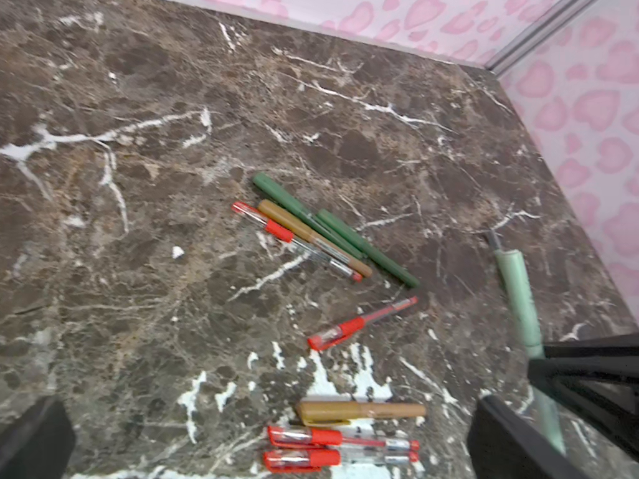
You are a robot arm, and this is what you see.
The gripper needs to line up with the tan pen near 274,213; what side-to-side move does that take, in mm?
7 mm right
Robot self-check: advance 200 mm in gripper direction; still short of the tan pen near 274,213?
yep
